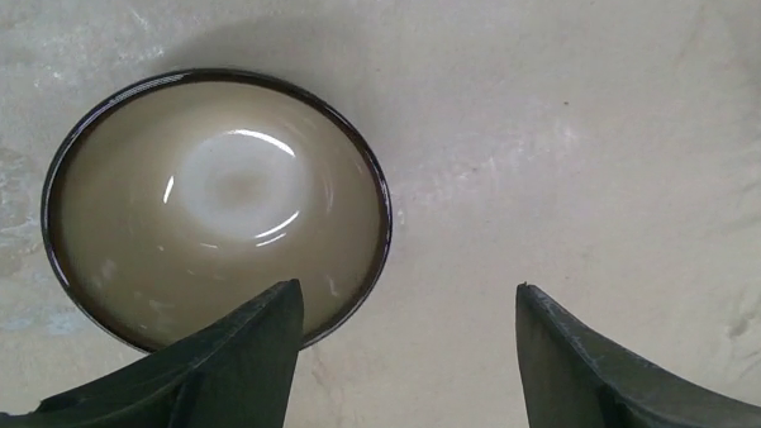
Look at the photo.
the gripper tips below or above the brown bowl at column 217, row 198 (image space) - below
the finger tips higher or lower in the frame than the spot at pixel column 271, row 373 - higher
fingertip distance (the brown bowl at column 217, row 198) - 13.1 cm
